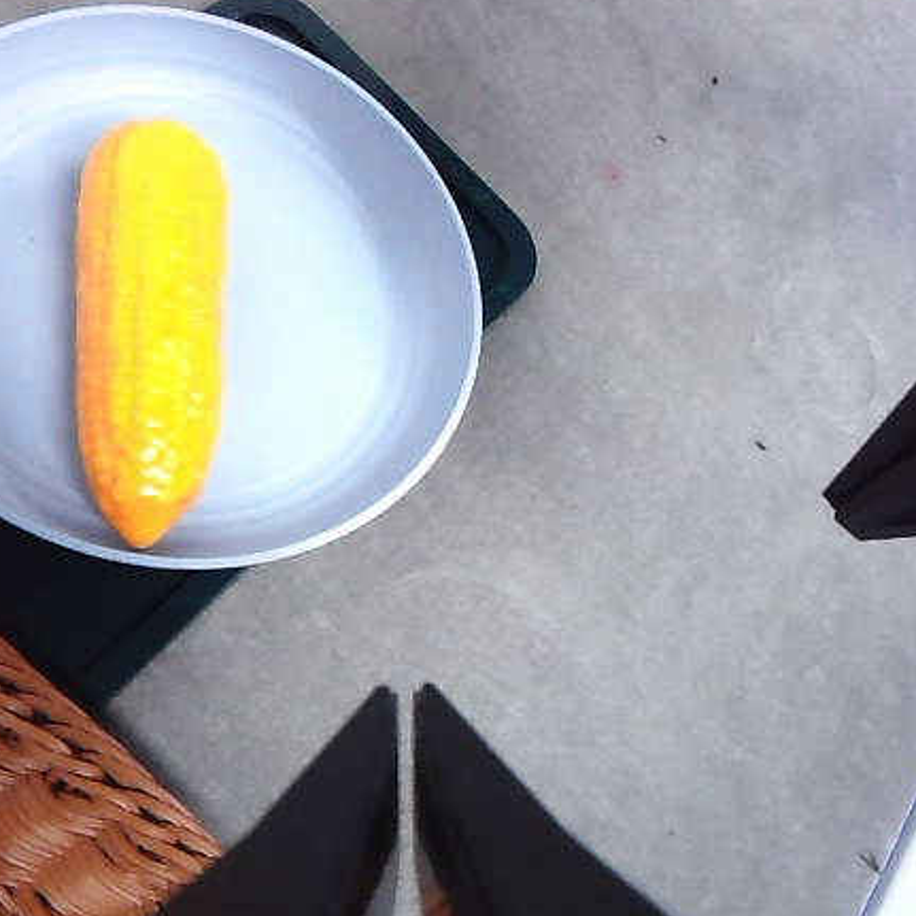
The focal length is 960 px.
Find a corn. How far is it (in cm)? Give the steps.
Position in the image: (151, 185)
Opposite edges: (143, 547), (154, 122)
Span in pixels = √((154 − 143)² + (547 − 122)²) = 425 px
Actual span ≈ 13.9 cm
Depth = focal length × actual span / span in pixels = 960 × 13.9 / 425 = 31.4 cm
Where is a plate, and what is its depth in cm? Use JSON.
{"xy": [351, 285], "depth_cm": 36.7}
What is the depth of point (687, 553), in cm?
38.2
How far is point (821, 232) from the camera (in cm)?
46.7
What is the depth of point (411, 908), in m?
0.30
